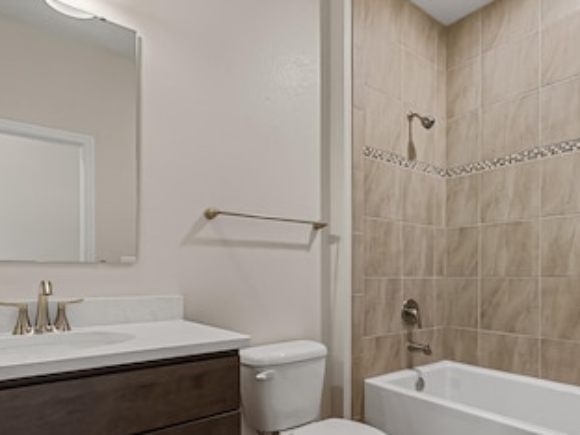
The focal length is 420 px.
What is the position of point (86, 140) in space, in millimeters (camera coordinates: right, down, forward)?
(-711, -251, 1533)

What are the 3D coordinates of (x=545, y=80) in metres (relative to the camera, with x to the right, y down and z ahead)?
(1.32, -0.67, 2.22)

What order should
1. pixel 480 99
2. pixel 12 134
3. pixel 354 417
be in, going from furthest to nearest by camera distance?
1. pixel 480 99
2. pixel 354 417
3. pixel 12 134

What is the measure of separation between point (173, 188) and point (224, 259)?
0.35m

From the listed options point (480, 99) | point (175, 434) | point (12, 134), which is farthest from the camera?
point (480, 99)

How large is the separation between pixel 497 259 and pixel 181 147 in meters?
1.78

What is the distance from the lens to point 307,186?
2.12m

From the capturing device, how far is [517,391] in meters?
2.06

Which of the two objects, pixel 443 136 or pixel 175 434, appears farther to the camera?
pixel 443 136

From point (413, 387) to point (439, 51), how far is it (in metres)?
2.03

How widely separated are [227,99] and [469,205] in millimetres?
1528

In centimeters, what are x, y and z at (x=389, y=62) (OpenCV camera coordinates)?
(55, -81, 239)

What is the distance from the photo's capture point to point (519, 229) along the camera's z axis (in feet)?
7.33

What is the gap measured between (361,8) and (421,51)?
1.67 feet

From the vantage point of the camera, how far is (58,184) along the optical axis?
1480 mm

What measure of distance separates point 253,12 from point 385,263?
136cm

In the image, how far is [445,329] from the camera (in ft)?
8.18

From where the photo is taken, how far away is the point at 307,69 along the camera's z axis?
7.19ft

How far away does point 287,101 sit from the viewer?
2.09 m

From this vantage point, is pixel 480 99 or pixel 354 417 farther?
pixel 480 99

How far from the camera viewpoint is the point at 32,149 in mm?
1448

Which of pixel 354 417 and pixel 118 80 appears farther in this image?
pixel 354 417

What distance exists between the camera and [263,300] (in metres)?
1.87
